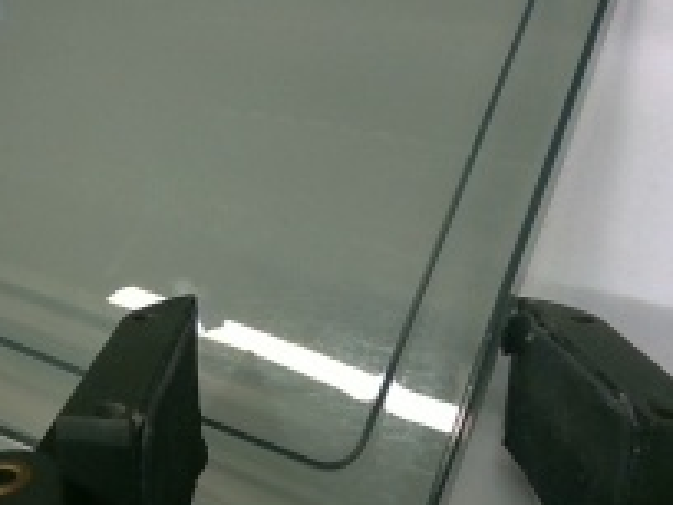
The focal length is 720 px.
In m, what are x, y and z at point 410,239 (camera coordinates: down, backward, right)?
(-0.002, -0.104, 0.010)

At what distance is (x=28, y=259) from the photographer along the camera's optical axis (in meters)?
0.139

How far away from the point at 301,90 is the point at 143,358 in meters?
0.068

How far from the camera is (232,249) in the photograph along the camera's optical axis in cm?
11.8

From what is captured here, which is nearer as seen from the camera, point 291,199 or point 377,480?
point 377,480

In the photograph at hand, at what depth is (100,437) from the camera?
0.219ft

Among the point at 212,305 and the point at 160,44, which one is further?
the point at 160,44

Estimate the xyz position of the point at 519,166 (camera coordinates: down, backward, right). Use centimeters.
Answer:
(-1.4, -12.0, 3.0)

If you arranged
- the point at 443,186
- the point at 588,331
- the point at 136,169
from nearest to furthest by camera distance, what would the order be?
the point at 588,331, the point at 443,186, the point at 136,169

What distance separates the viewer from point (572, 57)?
12.5 cm

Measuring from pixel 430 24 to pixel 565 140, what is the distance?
3.3 centimetres

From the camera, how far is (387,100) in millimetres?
131

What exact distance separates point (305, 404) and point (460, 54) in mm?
70

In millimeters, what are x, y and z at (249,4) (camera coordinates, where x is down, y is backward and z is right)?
(-49, -145, -18)

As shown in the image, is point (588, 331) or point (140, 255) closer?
point (588, 331)

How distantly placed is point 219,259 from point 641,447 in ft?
0.236

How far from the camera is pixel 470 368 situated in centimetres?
9.4

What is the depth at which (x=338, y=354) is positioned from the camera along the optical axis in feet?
0.329

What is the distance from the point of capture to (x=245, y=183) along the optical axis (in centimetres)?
12.4

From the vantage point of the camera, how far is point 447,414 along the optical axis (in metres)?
0.093

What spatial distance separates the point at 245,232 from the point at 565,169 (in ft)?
0.181

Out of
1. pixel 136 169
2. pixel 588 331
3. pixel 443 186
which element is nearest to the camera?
pixel 588 331
